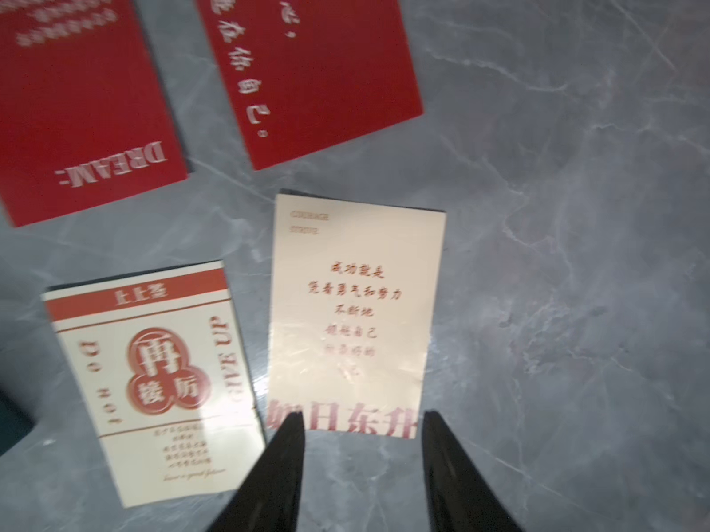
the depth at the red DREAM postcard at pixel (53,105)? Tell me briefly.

Measured from the camera, the red DREAM postcard at pixel (53,105) is 15.0 centimetres away.

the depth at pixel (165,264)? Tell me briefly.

Measured from the camera, pixel (165,264) is 17.2 centimetres away.

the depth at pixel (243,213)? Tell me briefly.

Measured from the camera, pixel (243,213) is 16.9 centimetres away.

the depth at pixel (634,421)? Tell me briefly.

Measured from the camera, pixel (634,421) is 21.8 centimetres away.

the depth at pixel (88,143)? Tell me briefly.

Measured from the camera, pixel (88,143) is 15.5 centimetres away.

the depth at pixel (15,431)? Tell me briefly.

Measured from the camera, pixel (15,431) is 17.5 centimetres away.

